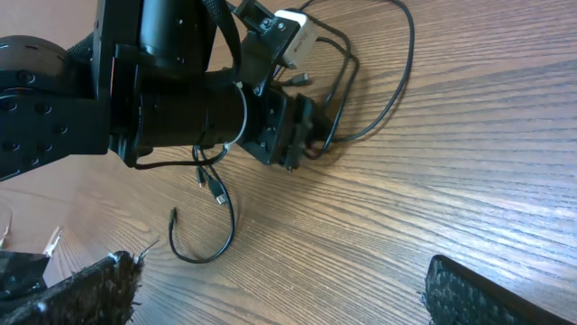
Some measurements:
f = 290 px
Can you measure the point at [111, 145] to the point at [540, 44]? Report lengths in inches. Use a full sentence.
The 3D distance between the point at [111, 145] and the point at [540, 44] comes to 13.6 inches.
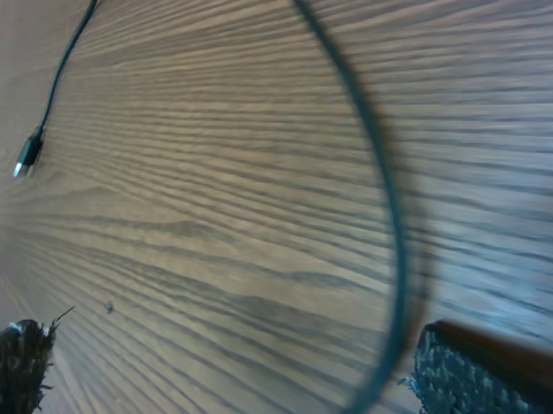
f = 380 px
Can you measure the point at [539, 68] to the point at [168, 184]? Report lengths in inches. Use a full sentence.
The 3D distance between the point at [539, 68] and the point at [168, 184] comes to 5.9 inches.
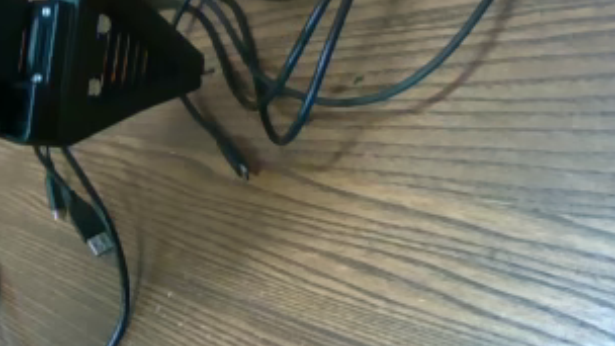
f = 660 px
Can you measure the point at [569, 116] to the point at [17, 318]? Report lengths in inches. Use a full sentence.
The 3D distance between the point at [569, 116] and the point at [17, 318] comes to 14.5 inches.
